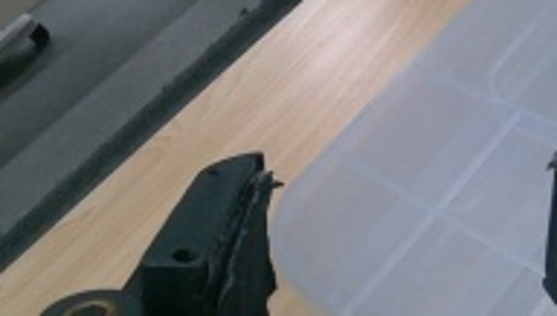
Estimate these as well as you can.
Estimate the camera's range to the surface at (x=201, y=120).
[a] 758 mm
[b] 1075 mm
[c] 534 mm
c

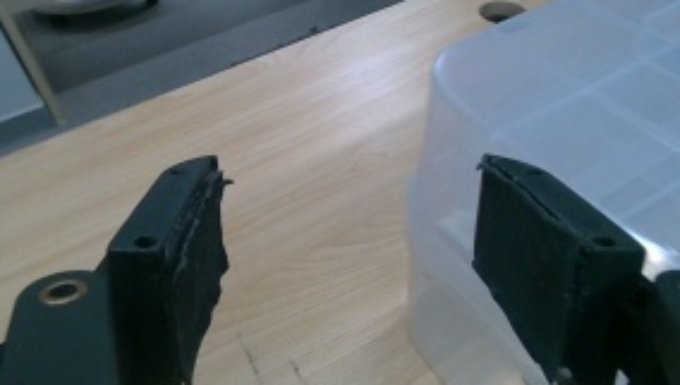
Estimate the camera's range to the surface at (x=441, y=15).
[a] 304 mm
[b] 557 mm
b

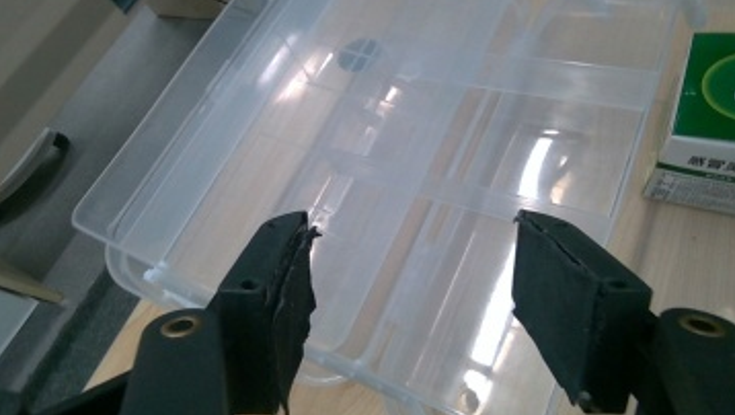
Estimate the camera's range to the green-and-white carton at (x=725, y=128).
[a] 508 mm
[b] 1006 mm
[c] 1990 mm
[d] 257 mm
d

